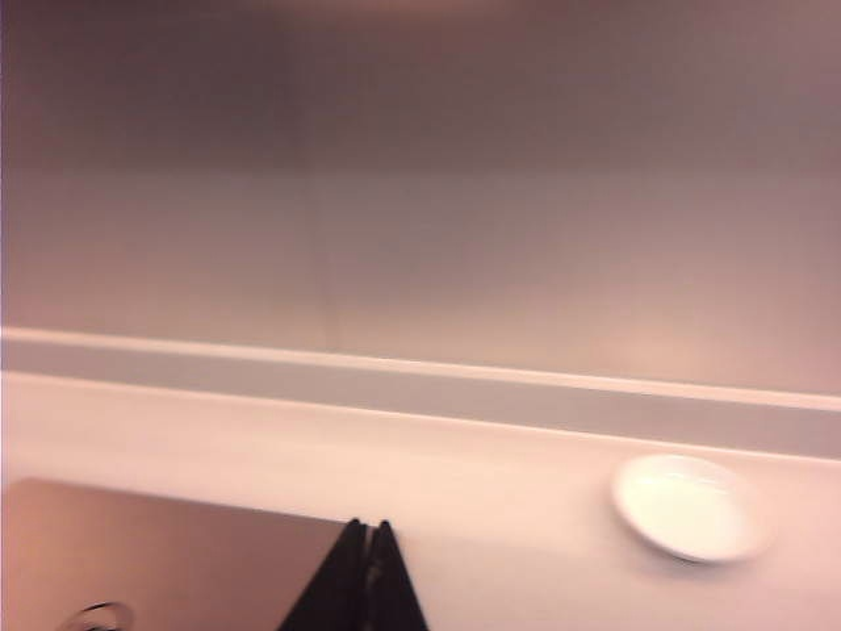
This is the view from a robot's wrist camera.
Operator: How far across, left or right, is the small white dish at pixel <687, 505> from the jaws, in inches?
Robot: right 7.9 in
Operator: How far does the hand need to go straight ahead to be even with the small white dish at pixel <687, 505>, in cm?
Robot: 25.2 cm
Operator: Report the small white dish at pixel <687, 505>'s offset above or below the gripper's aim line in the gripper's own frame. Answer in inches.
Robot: down 10.9 in
